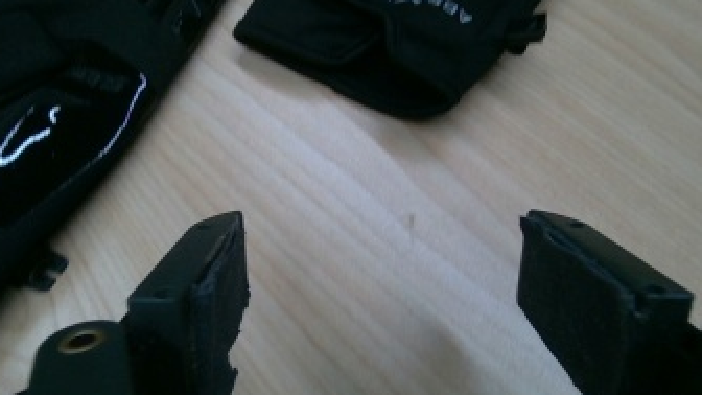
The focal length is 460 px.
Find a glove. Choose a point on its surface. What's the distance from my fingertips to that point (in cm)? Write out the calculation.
Where the fingertips would meet: at (379, 235), depth: about 11.2 cm
Glove: at (395, 28), depth: about 16.0 cm
Ahead = object depth - fingertip depth = 16.0 - 11.2 = 4.8 cm
Right of the fingertips: about 1.0 cm
Down from the fingertips: about -7.0 cm
Straight-line distance = sqrt(ahead^2 + right^2 + down^2) = sqrt(4.8^2 + 1.0^2 + (-7.0)^2) = 8.5 cm
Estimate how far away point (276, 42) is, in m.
0.169
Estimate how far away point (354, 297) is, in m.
0.134
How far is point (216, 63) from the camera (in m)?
0.173
